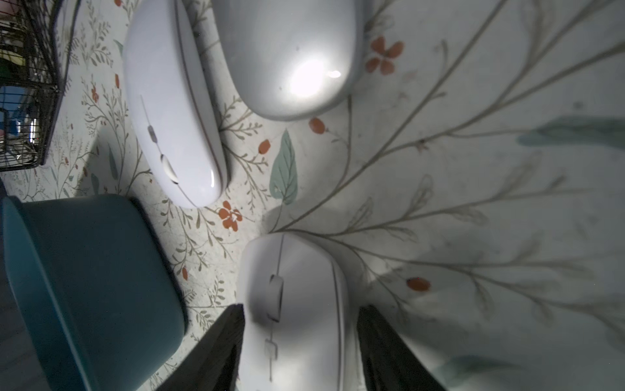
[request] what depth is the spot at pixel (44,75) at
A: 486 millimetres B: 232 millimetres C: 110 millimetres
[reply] B
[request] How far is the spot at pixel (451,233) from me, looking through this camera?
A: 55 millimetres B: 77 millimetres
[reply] B
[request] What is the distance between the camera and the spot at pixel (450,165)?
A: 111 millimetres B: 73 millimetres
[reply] B
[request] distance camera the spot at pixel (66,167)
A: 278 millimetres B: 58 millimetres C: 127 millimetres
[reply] A
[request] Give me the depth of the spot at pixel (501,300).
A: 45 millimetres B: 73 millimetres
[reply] B
